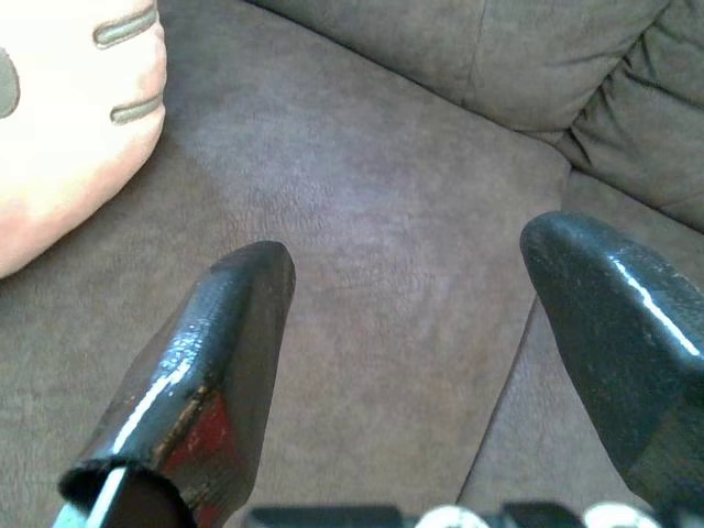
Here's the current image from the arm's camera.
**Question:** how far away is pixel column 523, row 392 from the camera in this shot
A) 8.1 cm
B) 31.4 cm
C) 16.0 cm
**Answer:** B)

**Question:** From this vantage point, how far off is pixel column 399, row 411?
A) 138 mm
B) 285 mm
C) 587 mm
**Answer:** B)

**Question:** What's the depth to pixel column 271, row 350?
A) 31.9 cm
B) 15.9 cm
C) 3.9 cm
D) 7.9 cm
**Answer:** D)

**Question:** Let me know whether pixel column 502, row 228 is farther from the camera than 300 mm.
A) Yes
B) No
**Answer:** A)

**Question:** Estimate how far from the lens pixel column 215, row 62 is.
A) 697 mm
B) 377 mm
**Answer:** B)

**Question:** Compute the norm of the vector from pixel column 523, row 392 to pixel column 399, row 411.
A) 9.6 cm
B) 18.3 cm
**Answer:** A)

